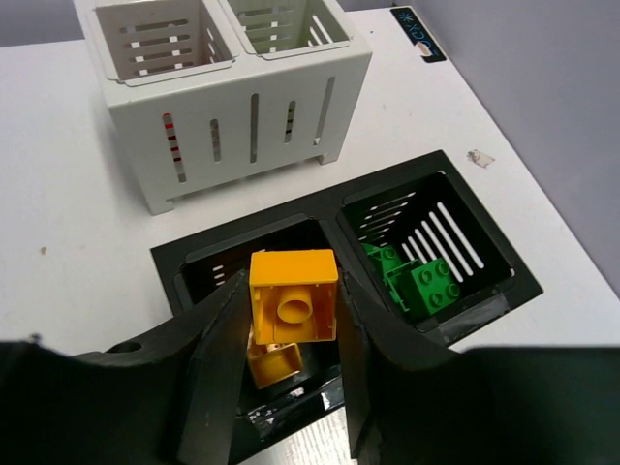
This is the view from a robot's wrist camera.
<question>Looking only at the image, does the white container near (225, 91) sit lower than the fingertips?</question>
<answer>No.</answer>
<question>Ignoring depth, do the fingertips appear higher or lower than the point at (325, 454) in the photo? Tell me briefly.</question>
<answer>The fingertips are higher in the photo.</answer>
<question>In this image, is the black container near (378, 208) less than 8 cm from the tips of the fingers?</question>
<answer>no</answer>
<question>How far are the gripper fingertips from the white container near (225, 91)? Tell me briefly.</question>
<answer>16.3 cm from the fingertips.</answer>
